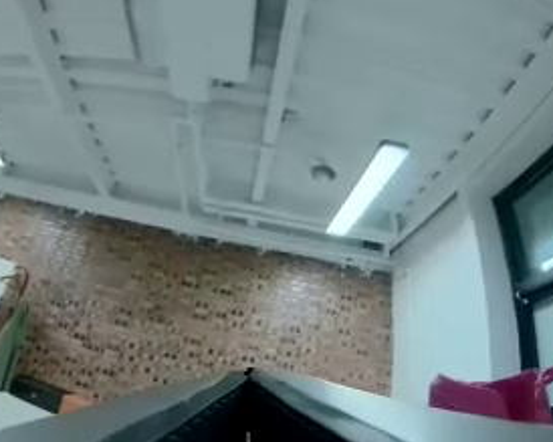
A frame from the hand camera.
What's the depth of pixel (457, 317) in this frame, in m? 2.14 metres
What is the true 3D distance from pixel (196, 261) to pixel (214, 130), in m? 1.37 metres
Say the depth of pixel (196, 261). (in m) 3.06 metres
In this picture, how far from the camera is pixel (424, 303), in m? 2.60 metres
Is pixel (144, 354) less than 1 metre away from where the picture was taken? nope
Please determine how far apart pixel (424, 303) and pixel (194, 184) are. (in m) 2.48 metres
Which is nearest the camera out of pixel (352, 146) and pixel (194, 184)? pixel (352, 146)
